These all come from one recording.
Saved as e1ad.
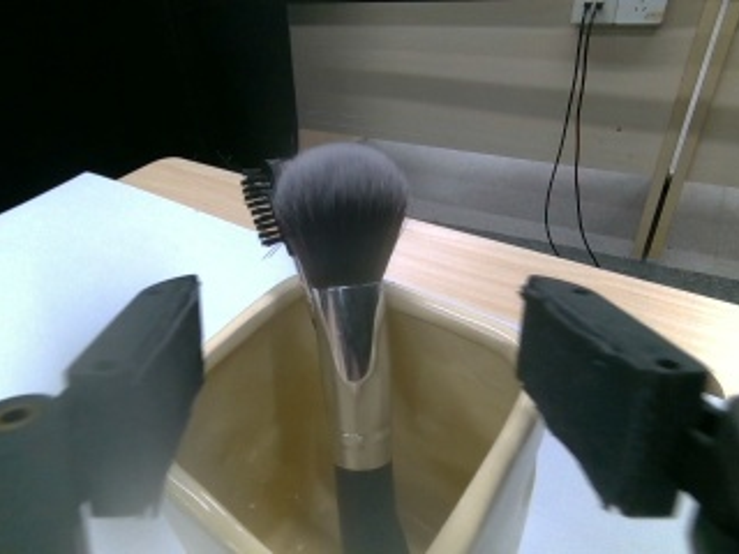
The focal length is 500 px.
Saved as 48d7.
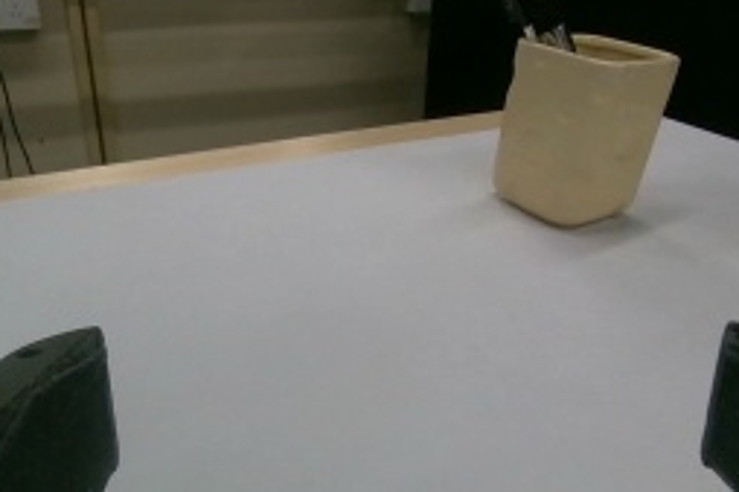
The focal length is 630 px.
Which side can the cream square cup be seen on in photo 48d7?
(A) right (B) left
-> A
